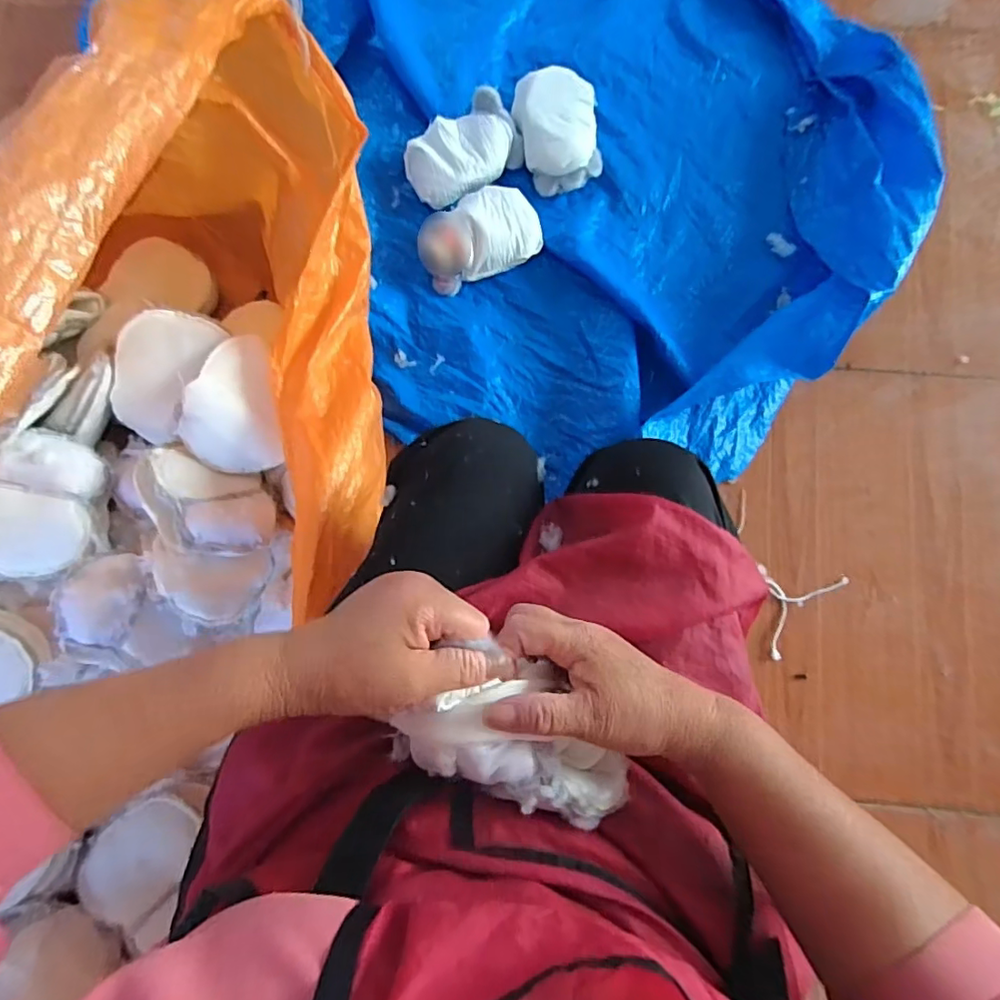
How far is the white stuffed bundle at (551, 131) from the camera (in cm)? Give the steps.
Edge pixels: (556, 65), (556, 195)
Real size ≈ 20.2 cm
Size in the image = 195 - 65 = 130 px
Focal length ≈ 560 px
Distance from the camera = focal length * real size / size in the image = 560 * 20.2 / 130 = 87.0 cm
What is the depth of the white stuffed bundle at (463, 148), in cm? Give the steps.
Edge pixels: (408, 182), (512, 119)
Real size ≈ 18.9 cm
Size in the image = sqrt((512 - 408)^2 + (182 - 119)^2) = 122 px
Distance from the camera = focal length * real size / size in the image = 560 * 18.9 / 122 = 86.8 cm
